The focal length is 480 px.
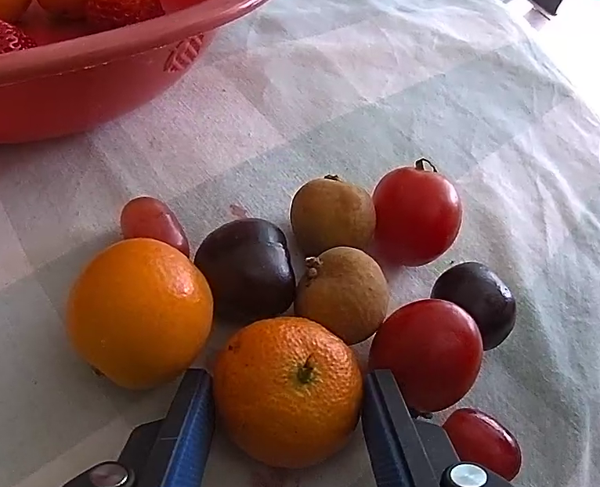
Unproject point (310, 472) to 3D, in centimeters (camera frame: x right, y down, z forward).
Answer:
(0.3, 6.2, 12.1)

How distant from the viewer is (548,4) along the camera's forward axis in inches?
67.96

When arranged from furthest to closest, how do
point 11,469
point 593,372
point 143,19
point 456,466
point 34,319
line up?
point 143,19
point 593,372
point 34,319
point 11,469
point 456,466

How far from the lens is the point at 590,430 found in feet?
0.467

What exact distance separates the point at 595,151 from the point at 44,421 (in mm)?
307

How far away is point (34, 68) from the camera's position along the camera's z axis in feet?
0.321

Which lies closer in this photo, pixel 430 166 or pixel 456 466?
pixel 456 466

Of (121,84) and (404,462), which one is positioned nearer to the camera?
(404,462)

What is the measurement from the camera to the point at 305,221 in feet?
0.487

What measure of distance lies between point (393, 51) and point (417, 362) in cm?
18.8

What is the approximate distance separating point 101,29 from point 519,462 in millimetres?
228

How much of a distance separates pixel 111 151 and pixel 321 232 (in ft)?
0.272

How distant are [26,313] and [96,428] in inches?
1.61

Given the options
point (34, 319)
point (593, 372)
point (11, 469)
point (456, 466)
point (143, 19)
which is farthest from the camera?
point (143, 19)

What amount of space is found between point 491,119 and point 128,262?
8.03 inches

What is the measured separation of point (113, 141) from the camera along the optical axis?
0.168 metres

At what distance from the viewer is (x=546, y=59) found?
0.989 ft

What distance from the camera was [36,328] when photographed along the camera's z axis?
0.405ft

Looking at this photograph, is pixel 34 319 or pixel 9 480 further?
pixel 34 319

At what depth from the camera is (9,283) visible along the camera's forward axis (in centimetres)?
12.9

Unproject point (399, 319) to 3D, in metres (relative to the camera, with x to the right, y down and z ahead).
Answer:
(0.027, 0.020, 0.127)

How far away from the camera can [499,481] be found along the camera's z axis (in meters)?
0.073

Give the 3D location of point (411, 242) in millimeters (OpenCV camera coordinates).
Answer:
(36, -1, 154)
